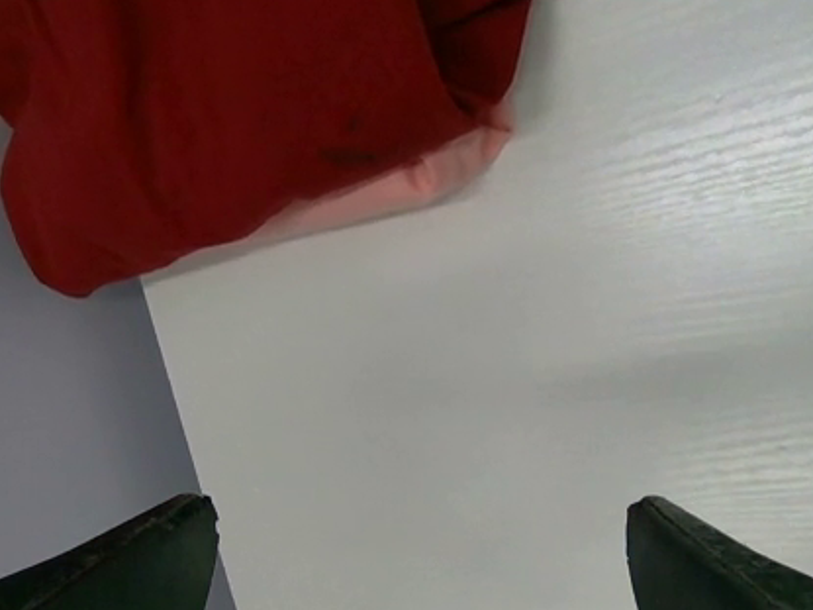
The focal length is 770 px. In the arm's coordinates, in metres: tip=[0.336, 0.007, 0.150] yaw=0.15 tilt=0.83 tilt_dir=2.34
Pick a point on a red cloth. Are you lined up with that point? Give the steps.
Red cloth: at (189, 87)
Spot straight below the gripper: (639, 385)
Offset right in the image ~ -0.134 m
Offset up in the image ~ 0.099 m
Image right, in the arm's axes = (cos(yaw), sin(yaw)) = (cos(0.15), sin(0.15)) = (0.989, 0.149)
Image up, in the arm's axes = (-sin(yaw), cos(yaw)) = (-0.149, 0.989)
Move = offset right * image right + offset up * image up = -0.134 * (0.989, 0.149) + 0.099 * (-0.149, 0.989) = (-0.147, 0.078) m
Target = tip + move = (0.336, 0.007) + (-0.147, 0.078) = (0.189, 0.085) m
Length of the move = sqrt((-0.147)**2 + 0.078**2) = 0.166 m
Lined up (within 0.02 m)? 0.166 >= 0.02, so no
